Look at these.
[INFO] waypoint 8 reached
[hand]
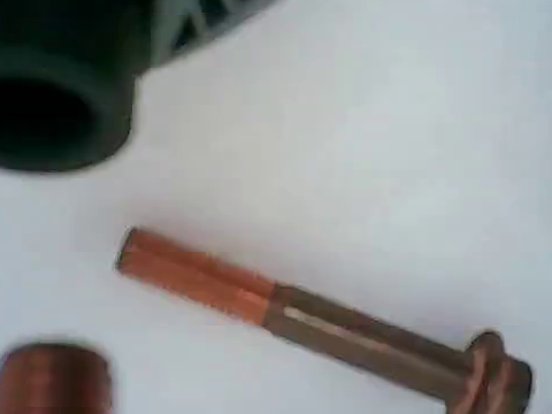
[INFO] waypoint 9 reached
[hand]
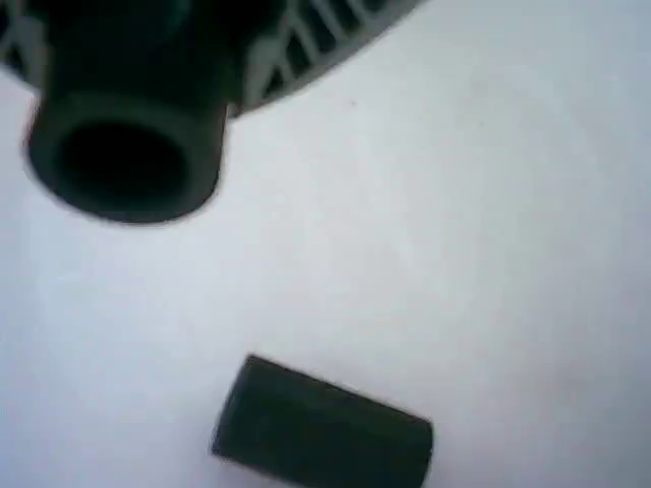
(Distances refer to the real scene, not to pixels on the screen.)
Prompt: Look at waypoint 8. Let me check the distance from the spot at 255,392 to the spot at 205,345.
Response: 2.6 centimetres

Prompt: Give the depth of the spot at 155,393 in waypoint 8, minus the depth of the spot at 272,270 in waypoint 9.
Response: -3.9 centimetres

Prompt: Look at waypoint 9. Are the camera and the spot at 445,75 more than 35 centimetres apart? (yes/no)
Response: no

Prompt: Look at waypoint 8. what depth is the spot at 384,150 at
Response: 21.7 centimetres

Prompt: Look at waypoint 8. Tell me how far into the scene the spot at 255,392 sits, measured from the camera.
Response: 19.8 centimetres

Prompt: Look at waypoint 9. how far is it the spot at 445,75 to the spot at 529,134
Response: 4.4 centimetres

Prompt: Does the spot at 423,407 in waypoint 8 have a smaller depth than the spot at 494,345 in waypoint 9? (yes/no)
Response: yes

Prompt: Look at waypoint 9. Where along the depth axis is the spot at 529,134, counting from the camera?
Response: 19.5 centimetres

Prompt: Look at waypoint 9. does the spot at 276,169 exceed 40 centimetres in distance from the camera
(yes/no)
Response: no

